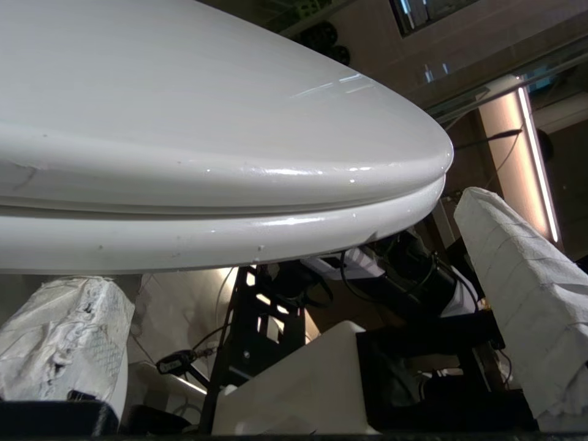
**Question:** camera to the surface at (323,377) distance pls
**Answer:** Roughly 387 mm

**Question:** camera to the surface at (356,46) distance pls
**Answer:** Roughly 1870 mm

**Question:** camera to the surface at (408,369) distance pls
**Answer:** Roughly 367 mm

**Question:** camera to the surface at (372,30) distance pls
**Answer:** Roughly 1843 mm

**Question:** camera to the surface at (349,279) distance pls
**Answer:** Roughly 680 mm

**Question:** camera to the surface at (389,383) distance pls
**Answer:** Roughly 346 mm

